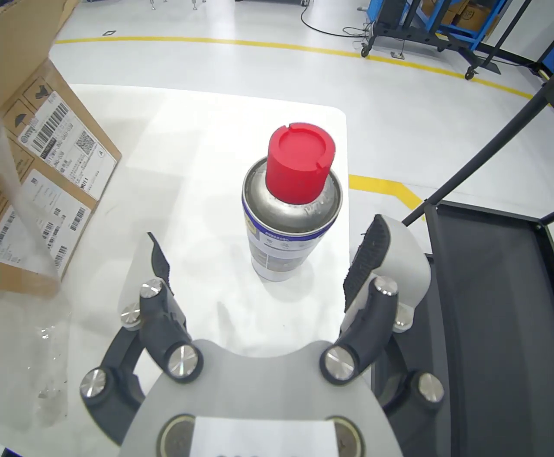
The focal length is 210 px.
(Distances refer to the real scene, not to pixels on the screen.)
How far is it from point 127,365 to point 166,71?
81.32 inches

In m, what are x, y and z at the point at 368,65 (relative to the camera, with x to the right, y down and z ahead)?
(0.862, -1.299, 1.649)

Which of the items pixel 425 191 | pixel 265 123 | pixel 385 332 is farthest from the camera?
pixel 425 191

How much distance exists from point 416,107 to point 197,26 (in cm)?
214.7

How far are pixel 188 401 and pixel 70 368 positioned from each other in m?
0.292

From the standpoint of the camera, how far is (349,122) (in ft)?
4.319

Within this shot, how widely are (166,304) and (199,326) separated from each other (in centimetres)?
19.1

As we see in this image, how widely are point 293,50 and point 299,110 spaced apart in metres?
1.861

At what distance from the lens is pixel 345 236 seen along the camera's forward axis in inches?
11.23

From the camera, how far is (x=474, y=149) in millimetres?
1218

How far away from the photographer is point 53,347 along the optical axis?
226mm

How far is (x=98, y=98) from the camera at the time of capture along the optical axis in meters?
0.415

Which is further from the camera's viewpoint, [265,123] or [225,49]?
[225,49]

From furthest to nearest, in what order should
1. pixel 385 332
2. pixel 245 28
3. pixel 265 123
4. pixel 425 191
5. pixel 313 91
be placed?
1. pixel 245 28
2. pixel 313 91
3. pixel 425 191
4. pixel 265 123
5. pixel 385 332

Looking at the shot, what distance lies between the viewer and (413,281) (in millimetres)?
77

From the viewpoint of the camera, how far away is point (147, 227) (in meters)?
0.291

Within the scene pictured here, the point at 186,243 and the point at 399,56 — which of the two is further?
the point at 399,56

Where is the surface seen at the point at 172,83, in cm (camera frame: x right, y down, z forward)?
(-69.6, -100.6, 149.3)

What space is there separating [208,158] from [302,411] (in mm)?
346

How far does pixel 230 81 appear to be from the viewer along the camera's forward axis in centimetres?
151.3

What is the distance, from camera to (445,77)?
5.279 feet

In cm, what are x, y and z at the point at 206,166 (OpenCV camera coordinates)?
(-9.8, -8.5, 33.5)

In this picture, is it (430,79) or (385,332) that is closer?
(385,332)
